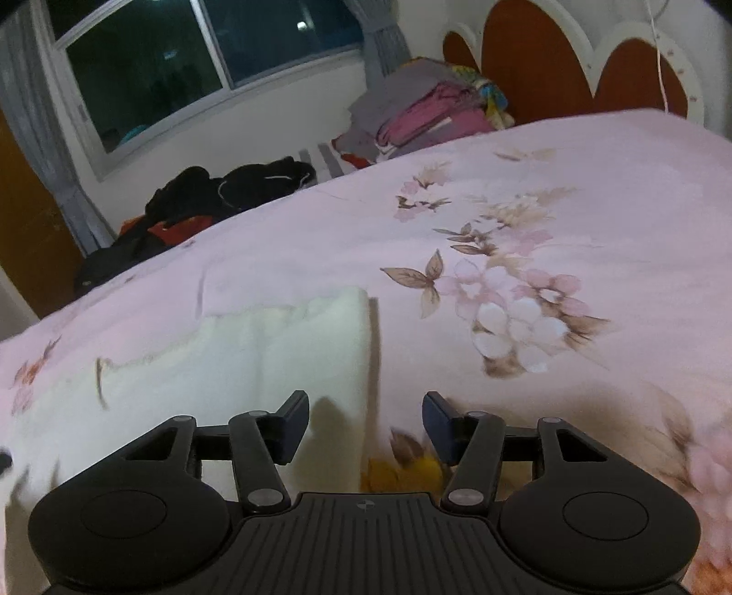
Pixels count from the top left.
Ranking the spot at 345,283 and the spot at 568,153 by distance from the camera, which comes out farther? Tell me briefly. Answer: The spot at 568,153 sits farther back.
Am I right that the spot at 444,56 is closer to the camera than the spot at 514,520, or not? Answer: no
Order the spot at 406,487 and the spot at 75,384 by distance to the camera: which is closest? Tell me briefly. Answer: Closer: the spot at 406,487
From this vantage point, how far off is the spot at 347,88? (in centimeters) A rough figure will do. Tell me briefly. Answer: It's roughly 150 centimetres from the lens.
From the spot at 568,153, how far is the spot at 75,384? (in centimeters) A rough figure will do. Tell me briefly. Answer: They're about 63 centimetres apart.
